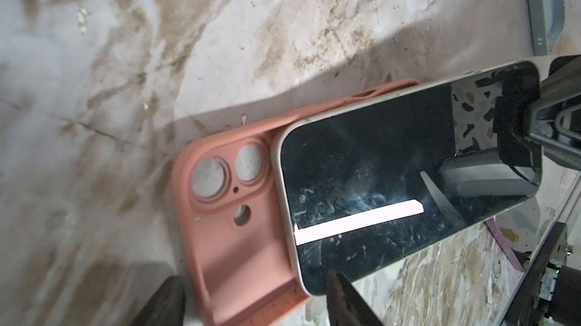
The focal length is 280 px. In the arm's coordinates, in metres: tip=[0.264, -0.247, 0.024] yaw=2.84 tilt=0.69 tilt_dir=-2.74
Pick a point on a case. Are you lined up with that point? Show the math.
Case: at (233, 260)
Going straight down, the gripper lands at: (232, 276)
Gap right in the image ≈ 0.000 m
Gap up in the image ≈ 0.005 m
Image right, in the arm's axes = (cos(yaw), sin(yaw)) = (cos(2.84), sin(2.84)) = (-0.955, 0.297)
Image up, in the arm's axes = (-sin(yaw), cos(yaw)) = (-0.297, -0.955)
Move = gap right × image right + gap up × image up = 0.000 × (-0.955, 0.297) + 0.005 × (-0.297, -0.955) = (-0.001, -0.005) m
New position = tip + move = (0.264, -0.247) + (-0.001, -0.005) = (0.263, -0.252) m
Length of the move = √((-0.001)² + (-0.005)²) = 0.005 m
Lined up (within 0.02 m)? 0.005 < 0.02, so yes
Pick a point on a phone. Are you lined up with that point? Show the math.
Phone: at (398, 184)
Going straight down, the gripper lands at: (232, 276)
Gap right in the image ≈ 0.076 m
Gap up in the image ≈ 0.028 m
Image right, in the arm's axes = (cos(yaw), sin(yaw)) = (cos(2.84), sin(2.84)) = (-0.955, 0.297)
Image up, in the arm's axes = (-sin(yaw), cos(yaw)) = (-0.297, -0.955)
Move = gap right × image right + gap up × image up = 0.076 × (-0.955, 0.297) + 0.028 × (-0.297, -0.955) = (-0.081, -0.004) m
New position = tip + move = (0.264, -0.247) + (-0.081, -0.004) = (0.183, -0.251) m
Length of the move = √((-0.081)² + (-0.004)²) = 0.081 m
Lined up (within 0.02 m)? 0.081 ≥ 0.02, so no
